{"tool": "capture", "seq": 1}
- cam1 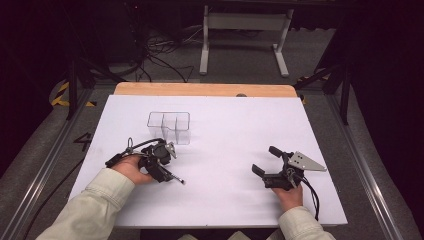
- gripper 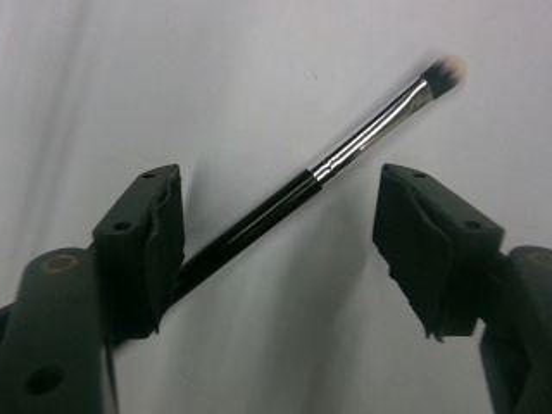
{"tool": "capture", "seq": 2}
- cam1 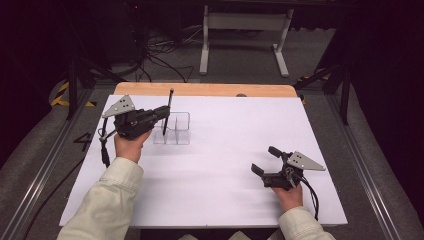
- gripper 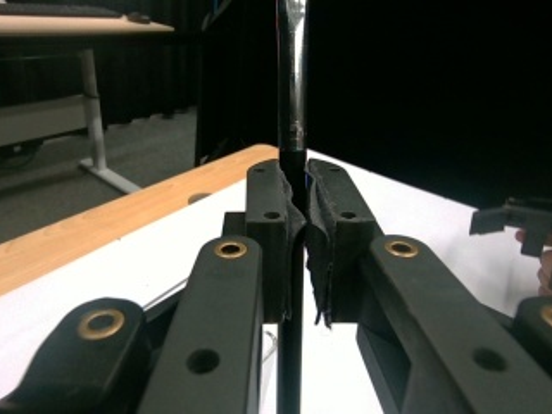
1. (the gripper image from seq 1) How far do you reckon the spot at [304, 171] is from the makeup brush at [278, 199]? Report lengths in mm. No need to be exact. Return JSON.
{"estimate_mm": 11}
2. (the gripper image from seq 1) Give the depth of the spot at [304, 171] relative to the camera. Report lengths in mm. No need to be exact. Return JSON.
{"estimate_mm": 109}
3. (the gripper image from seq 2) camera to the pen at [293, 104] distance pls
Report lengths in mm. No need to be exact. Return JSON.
{"estimate_mm": 100}
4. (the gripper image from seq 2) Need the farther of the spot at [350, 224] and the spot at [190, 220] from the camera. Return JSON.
{"estimate": "spot at [190, 220]"}
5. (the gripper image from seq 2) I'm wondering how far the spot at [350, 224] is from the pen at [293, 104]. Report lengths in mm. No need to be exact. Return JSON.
{"estimate_mm": 39}
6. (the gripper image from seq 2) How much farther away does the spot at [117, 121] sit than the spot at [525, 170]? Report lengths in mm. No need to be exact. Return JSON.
{"estimate_mm": 1450}
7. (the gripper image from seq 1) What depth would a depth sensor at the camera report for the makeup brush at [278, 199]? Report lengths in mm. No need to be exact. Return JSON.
{"estimate_mm": 108}
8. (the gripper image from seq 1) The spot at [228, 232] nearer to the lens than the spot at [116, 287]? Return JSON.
{"estimate": false}
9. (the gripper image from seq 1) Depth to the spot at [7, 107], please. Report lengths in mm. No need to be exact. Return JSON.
{"estimate_mm": 102}
